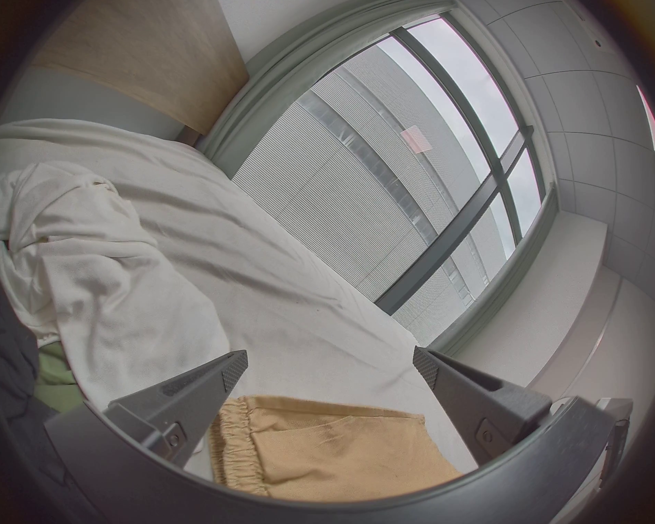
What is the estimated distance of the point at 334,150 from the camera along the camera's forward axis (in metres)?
0.938

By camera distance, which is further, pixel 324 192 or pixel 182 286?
pixel 324 192

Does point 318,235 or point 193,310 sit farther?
point 318,235

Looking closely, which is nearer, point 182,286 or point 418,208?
point 182,286

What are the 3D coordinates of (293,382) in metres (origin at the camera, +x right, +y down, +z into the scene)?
(-0.044, 0.158, 0.203)

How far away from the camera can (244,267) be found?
1.053ft

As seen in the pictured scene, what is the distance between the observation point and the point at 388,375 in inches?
15.96

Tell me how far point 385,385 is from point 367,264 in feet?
3.039

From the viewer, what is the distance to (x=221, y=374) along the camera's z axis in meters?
0.062

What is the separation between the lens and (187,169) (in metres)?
0.435

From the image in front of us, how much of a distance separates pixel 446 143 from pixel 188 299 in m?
1.624

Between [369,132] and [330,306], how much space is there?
3.417 feet

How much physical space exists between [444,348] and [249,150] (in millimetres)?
2144

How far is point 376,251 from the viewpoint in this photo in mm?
1210

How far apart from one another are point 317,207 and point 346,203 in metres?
0.182

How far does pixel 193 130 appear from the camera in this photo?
617 millimetres

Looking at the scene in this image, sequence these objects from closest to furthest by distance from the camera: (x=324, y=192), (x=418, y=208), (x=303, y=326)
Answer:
(x=303, y=326), (x=324, y=192), (x=418, y=208)

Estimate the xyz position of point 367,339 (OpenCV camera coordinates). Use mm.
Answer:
(121, 236, 509)

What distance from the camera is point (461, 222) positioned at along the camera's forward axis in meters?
1.175

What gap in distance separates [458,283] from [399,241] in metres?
0.684

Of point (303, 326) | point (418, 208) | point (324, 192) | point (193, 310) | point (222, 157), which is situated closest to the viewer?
point (193, 310)

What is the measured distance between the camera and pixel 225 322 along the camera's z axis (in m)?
0.199

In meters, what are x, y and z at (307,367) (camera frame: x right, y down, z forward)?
(-0.030, 0.160, 0.245)
